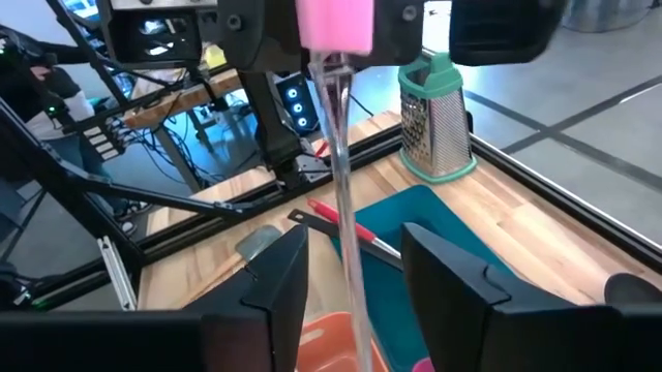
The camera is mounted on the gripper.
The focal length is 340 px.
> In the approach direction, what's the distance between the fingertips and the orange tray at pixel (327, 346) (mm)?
231 mm
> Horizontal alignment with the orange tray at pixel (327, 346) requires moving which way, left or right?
Left
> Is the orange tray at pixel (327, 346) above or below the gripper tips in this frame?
Below
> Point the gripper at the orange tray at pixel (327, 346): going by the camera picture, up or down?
Down
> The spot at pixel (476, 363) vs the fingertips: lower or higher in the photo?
Lower
